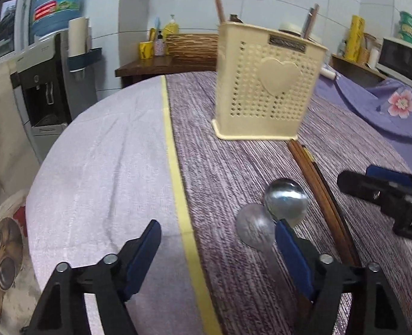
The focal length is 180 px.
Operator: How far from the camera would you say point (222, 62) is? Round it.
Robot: about 20 cm
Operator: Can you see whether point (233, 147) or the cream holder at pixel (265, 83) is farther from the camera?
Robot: point (233, 147)
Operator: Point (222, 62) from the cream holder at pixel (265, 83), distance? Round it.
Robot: about 6 cm
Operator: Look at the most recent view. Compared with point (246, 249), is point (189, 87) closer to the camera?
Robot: no
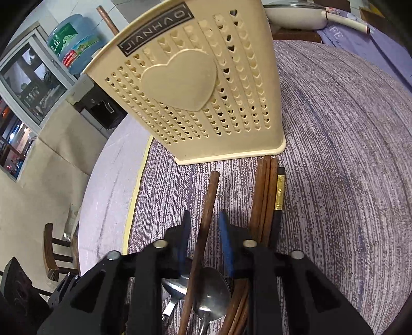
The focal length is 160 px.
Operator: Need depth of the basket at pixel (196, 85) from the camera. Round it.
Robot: about 10 cm
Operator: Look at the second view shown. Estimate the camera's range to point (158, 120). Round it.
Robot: about 13 cm
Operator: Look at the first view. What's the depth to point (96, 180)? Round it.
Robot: about 18 cm
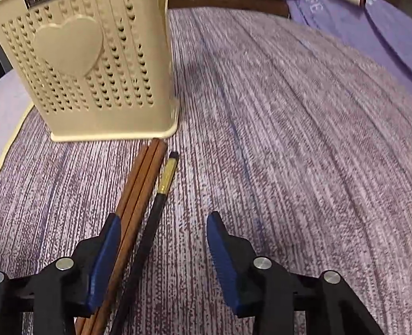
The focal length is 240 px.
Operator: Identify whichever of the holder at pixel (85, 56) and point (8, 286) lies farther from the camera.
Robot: the holder at pixel (85, 56)
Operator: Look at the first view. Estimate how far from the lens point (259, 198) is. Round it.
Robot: about 18 cm
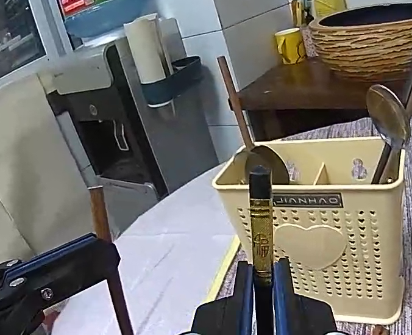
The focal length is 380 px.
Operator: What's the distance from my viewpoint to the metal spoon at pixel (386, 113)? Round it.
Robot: about 24 cm
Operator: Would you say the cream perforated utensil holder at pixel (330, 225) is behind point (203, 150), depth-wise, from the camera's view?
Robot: no
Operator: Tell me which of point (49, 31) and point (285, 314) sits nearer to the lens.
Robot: point (285, 314)
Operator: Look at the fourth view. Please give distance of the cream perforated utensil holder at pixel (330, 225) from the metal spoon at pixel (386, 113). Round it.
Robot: about 9 cm
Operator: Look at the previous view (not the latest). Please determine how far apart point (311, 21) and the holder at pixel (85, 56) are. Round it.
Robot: about 64 cm
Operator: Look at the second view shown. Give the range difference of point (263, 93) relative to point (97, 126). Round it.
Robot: about -77 cm
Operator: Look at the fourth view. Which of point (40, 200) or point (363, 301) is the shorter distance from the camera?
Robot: point (363, 301)
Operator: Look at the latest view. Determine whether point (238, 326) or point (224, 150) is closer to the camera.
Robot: point (238, 326)
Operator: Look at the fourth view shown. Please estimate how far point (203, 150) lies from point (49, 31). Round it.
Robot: about 67 cm
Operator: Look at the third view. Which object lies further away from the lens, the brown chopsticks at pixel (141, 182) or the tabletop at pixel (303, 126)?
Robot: the tabletop
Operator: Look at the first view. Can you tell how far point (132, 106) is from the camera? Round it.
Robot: about 33 cm
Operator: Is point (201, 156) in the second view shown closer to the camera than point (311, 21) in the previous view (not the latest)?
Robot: yes
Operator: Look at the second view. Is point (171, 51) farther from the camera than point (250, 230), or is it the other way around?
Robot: point (250, 230)
